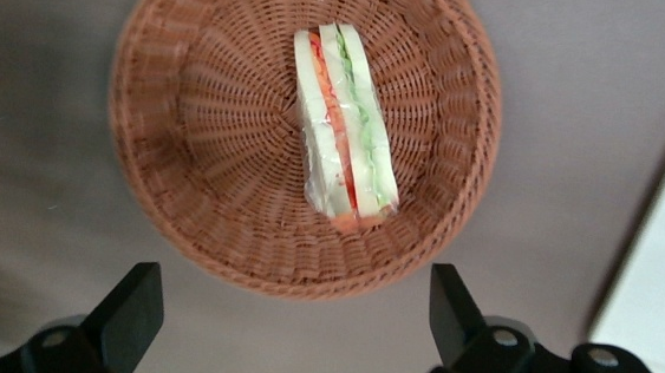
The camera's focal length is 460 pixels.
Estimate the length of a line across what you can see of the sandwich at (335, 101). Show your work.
Physical size ≈ 14.9 cm
Edges: (322, 26), (358, 229)
Size in pixels = √((358 - 322)² + (229 - 26)²) = 206 px
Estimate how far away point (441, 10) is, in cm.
32.5
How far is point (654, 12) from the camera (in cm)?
36.9
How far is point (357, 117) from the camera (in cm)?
30.3
